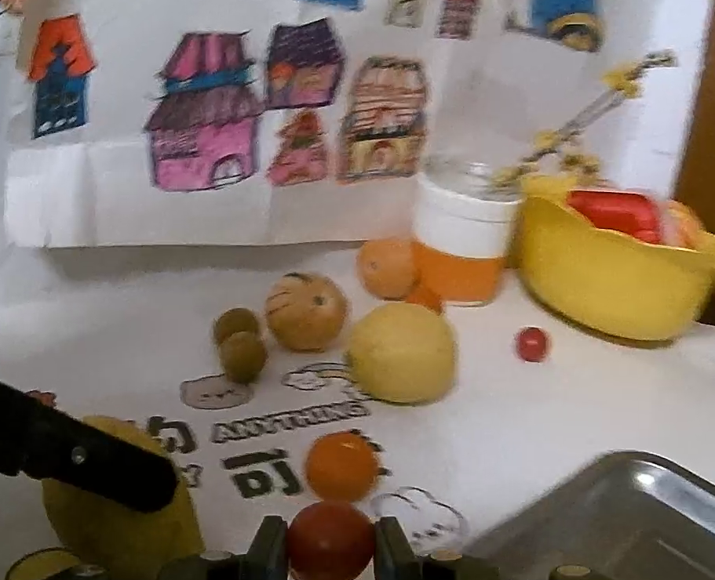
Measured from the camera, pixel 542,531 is 9.5 inches away.
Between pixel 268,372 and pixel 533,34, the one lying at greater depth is pixel 533,34.
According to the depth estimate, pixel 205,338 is 14.3 inches from the camera.
